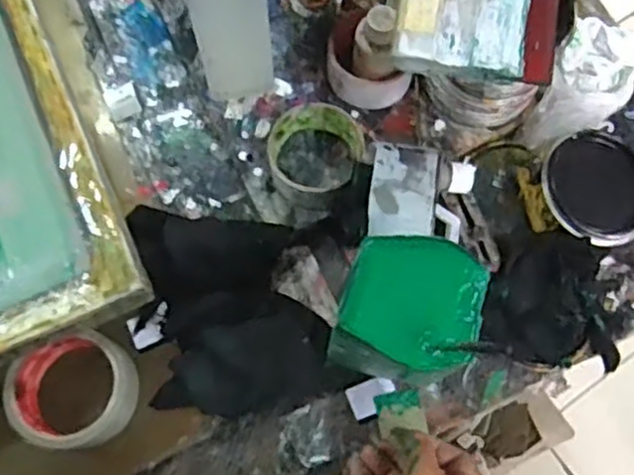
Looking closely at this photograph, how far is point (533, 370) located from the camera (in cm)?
61.6

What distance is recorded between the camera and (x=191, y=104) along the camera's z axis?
697mm

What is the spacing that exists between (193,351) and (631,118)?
0.473m

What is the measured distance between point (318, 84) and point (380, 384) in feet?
0.947

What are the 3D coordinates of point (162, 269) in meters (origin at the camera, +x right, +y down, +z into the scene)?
(-0.136, 0.028, 0.633)

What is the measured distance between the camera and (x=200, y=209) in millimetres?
659

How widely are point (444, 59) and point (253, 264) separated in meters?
0.237

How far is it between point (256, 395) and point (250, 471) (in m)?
0.067

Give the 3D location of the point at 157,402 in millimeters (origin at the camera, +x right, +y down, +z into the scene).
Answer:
(-133, 138, 604)

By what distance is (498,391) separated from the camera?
0.616 meters

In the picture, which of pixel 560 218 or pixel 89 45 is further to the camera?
pixel 89 45

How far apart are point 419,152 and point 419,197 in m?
0.037

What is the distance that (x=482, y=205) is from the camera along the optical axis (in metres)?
0.653

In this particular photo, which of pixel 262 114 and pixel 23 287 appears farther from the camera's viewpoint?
pixel 262 114

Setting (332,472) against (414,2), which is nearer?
(414,2)

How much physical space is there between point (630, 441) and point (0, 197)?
1.289m

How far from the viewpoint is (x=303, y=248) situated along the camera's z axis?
64.9cm

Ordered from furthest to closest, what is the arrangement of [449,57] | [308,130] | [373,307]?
[308,130] → [449,57] → [373,307]

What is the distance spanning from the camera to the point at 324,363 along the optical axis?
615 millimetres

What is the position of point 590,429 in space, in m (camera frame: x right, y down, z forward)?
(0.553, 0.388, 1.442)

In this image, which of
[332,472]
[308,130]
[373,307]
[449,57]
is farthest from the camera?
[308,130]

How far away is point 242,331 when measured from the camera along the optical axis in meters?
0.601

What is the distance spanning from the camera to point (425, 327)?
44.8cm
